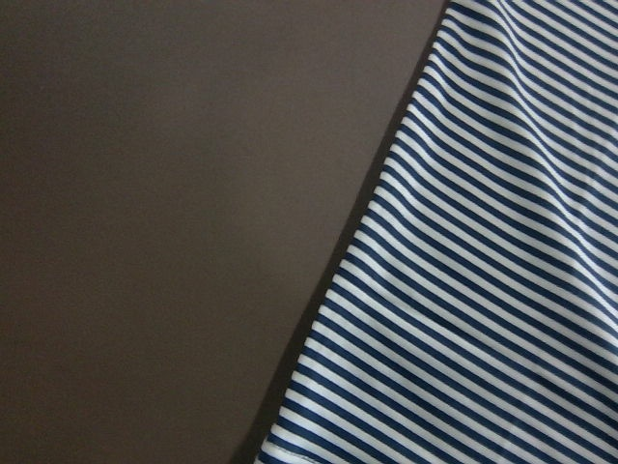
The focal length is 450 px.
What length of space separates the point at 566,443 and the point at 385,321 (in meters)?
0.091

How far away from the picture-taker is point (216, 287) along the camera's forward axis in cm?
17.2

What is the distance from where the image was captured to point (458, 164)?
0.637 ft

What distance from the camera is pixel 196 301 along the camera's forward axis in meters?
0.171

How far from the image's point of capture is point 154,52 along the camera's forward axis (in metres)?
0.184

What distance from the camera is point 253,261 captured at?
0.174 m

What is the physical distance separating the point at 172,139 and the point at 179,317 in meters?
0.070

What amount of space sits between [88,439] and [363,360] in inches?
4.15

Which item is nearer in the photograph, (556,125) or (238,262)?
(238,262)

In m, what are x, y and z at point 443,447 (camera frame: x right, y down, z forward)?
(0.053, 0.084, 0.177)

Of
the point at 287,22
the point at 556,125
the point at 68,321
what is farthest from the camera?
the point at 556,125

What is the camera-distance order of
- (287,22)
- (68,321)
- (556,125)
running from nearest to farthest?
(68,321) → (287,22) → (556,125)

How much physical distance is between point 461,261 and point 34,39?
19.8cm

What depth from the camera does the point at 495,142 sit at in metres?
0.197

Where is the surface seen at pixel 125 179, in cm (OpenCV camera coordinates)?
(-7.2, -2.2, 17.6)

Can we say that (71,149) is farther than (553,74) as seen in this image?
No

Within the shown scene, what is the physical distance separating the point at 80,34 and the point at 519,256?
20.6 cm

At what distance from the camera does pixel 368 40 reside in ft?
0.621

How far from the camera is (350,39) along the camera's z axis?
18.9 centimetres

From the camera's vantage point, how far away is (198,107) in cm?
18.1

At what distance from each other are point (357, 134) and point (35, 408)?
160 mm

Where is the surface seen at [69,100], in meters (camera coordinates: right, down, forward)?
(-0.096, -0.054, 0.179)

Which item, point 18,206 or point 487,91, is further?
point 487,91
